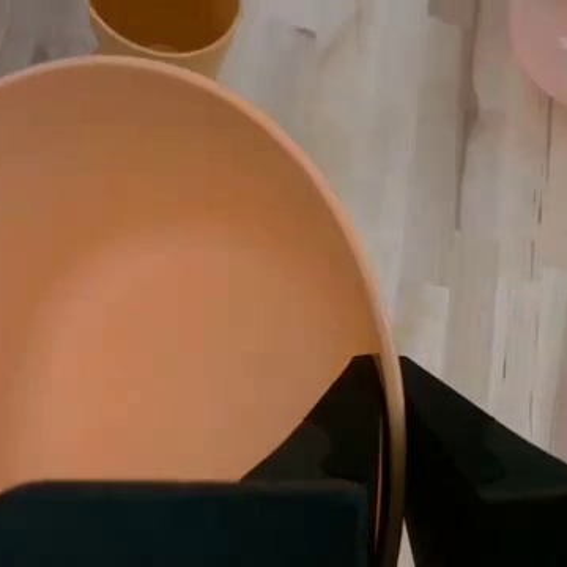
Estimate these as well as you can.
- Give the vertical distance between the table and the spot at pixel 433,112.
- 0 millimeters
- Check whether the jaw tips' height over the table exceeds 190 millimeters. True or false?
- true
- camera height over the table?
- 344 millimeters
